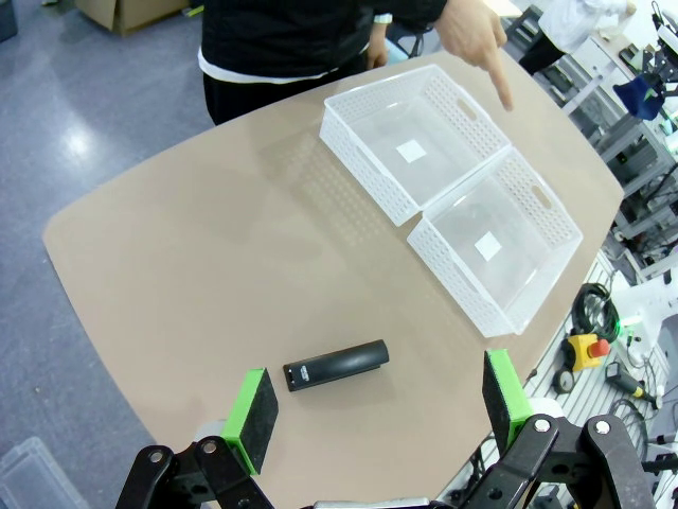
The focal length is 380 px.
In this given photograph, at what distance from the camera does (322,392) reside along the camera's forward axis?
0.441 m

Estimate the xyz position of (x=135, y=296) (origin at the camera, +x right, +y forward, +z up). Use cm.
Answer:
(-24.4, 41.3, -4.3)

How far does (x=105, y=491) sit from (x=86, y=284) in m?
1.029

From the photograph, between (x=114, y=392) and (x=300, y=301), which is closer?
(x=300, y=301)

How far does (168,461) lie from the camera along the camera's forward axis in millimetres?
88

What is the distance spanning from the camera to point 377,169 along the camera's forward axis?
51.7 cm

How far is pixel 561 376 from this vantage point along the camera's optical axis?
2.329 feet

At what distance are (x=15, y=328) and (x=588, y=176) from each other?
189.3 centimetres

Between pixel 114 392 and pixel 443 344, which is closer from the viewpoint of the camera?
pixel 443 344

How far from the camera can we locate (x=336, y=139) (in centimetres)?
55.6

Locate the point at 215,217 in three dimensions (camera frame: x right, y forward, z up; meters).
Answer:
(-0.163, 0.484, 0.055)

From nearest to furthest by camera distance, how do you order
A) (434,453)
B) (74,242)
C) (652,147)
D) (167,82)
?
1. (74,242)
2. (434,453)
3. (167,82)
4. (652,147)

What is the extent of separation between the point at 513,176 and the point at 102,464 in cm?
142.7

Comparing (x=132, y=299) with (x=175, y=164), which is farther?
(x=175, y=164)

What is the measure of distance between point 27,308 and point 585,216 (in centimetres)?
176.4

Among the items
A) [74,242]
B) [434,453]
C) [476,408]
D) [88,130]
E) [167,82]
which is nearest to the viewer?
[74,242]

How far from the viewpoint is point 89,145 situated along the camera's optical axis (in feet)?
4.546

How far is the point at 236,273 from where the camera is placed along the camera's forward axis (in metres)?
0.465

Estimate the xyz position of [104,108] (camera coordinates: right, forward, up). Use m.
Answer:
(-1.111, 1.477, 0.713)

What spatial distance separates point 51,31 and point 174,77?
3.435 ft

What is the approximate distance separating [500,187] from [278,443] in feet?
1.920

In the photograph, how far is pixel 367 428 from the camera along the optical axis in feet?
1.438

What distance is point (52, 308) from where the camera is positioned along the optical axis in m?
1.110
